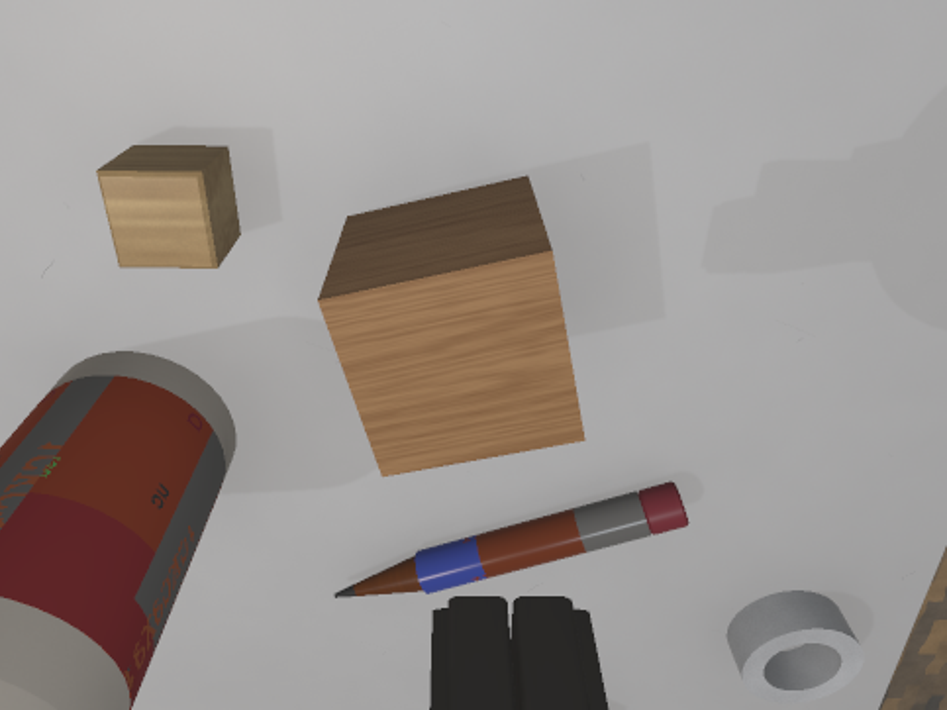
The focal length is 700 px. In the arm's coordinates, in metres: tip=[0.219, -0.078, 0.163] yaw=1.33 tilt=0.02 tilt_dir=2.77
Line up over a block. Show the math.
Block: at (171, 206)
Spot straight below the gripper: (487, 391)
Gap right in the image ~ -0.084 m
Gap up in the image ~ 0.038 m
Image right, in the arm's axes = (cos(yaw), sin(yaw)) = (cos(1.33), sin(1.33)) = (0.238, 0.971)
Image up, in the arm's axes = (-sin(yaw), cos(yaw)) = (-0.971, 0.238)
Move = gap right * image right + gap up * image up = -0.084 * (0.238, 0.971) + 0.038 * (-0.971, 0.238) = (-0.057, -0.073) m
Target = tip + move = (0.219, -0.078) + (-0.057, -0.073) = (0.162, -0.151) m
Distance to move = sqrt((-0.057)**2 + (-0.073)**2) = 0.093 m
Lined up before the move (within 0.02 m)? 0.093 >= 0.02, so no
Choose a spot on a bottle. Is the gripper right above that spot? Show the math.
Bottle: at (81, 538)
Spot straight below the gripper: (487, 391)
Gap right in the image ~ -0.102 m
Gap up in the image ~ -0.030 m
Image right, in the arm's axes = (cos(yaw), sin(yaw)) = (cos(1.33), sin(1.33)) = (0.238, 0.971)
Image up, in the arm's axes = (-sin(yaw), cos(yaw)) = (-0.971, 0.238)
Move = gap right * image right + gap up * image up = -0.102 * (0.238, 0.971) + (-0.030) * (-0.971, 0.238) = (0.005, -0.106) m
Target = tip + move = (0.219, -0.078) + (0.005, -0.106) = (0.224, -0.184) m
Distance to move = sqrt(0.005**2 + (-0.106)**2) = 0.106 m
Lined up (within 0.02 m)? 0.106 >= 0.02, so no
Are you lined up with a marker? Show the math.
Marker: at (532, 544)
Spot straight below the gripper: (487, 391)
Gap right in the image ~ 0.022 m
Gap up in the image ~ -0.100 m
Image right, in the arm's axes = (cos(yaw), sin(yaw)) = (cos(1.33), sin(1.33)) = (0.238, 0.971)
Image up, in the arm's axes = (-sin(yaw), cos(yaw)) = (-0.971, 0.238)
Move = gap right * image right + gap up * image up = 0.022 * (0.238, 0.971) + (-0.100) * (-0.971, 0.238) = (0.102, -0.002) m
Target = tip + move = (0.219, -0.078) + (0.102, -0.002) = (0.321, -0.080) m
Distance to move = sqrt(0.102**2 + (-0.002)**2) = 0.102 m
Lined up (within 0.02 m)? 0.102 >= 0.02, so no
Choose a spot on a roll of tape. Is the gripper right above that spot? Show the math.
Roll of tape: at (800, 663)
Spot straight below the gripper: (487, 391)
Gap right in the image ~ 0.147 m
Gap up in the image ~ -0.181 m
Image right, in the arm's axes = (cos(yaw), sin(yaw)) = (cos(1.33), sin(1.33)) = (0.238, 0.971)
Image up, in the arm's axes = (-sin(yaw), cos(yaw)) = (-0.971, 0.238)
Move = gap right * image right + gap up * image up = 0.147 * (0.238, 0.971) + (-0.181) * (-0.971, 0.238) = (0.211, 0.100) m
Target = tip + move = (0.219, -0.078) + (0.211, 0.100) = (0.430, 0.022) m
Distance to move = sqrt(0.211**2 + 0.100**2) = 0.233 m
Lined up (within 0.02 m)? 0.233 >= 0.02, so no
